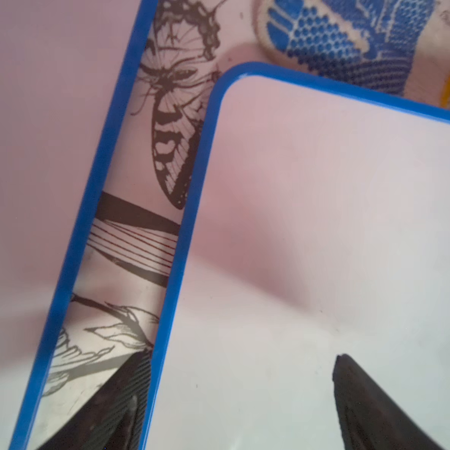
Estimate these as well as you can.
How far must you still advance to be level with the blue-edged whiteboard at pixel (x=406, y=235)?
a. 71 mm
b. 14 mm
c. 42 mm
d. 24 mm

c. 42 mm

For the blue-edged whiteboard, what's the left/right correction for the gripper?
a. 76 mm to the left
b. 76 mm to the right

b. 76 mm to the right

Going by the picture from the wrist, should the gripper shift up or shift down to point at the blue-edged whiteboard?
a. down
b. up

b. up

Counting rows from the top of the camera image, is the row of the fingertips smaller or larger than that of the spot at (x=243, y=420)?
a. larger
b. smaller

b. smaller

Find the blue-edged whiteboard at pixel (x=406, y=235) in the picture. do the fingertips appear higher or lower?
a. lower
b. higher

a. lower

